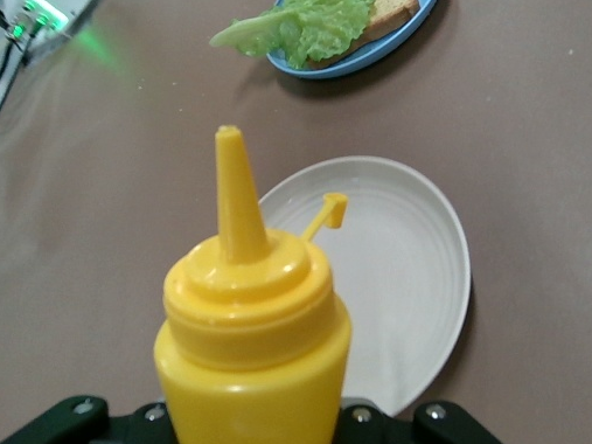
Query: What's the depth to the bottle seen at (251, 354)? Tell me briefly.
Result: Depth: 8.9 centimeters.
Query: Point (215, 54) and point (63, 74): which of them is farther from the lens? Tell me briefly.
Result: Looks like point (63, 74).
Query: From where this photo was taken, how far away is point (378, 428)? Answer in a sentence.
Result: The camera is 10.9 centimeters from point (378, 428).
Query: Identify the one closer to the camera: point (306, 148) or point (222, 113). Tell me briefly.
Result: Point (306, 148), by the look of it.
